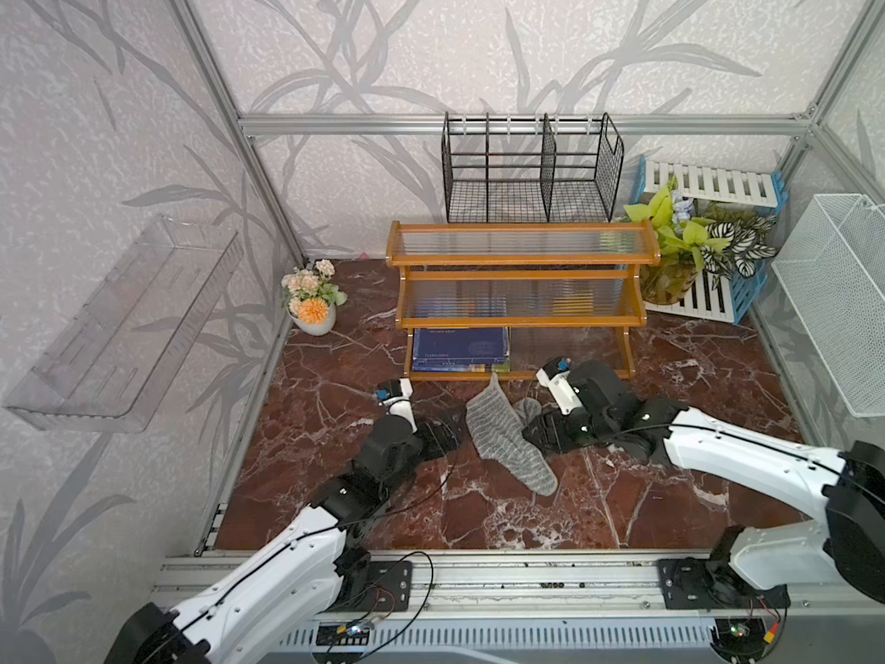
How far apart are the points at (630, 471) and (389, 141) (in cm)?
84.8
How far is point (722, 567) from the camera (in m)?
0.652
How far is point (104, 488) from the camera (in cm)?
66.5
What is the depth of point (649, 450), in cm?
59.4
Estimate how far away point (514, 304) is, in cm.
112.6
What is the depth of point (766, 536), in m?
0.603
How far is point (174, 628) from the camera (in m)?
0.434
